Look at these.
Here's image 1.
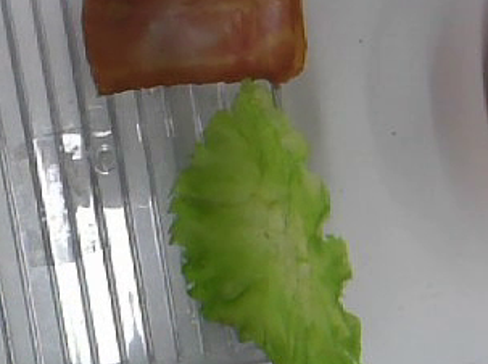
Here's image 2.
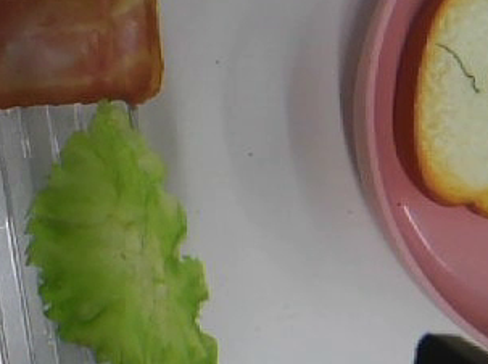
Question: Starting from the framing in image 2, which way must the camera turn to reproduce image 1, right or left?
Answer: Left

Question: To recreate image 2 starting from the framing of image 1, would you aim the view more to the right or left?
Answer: Right

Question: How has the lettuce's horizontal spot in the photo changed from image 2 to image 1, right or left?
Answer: Right

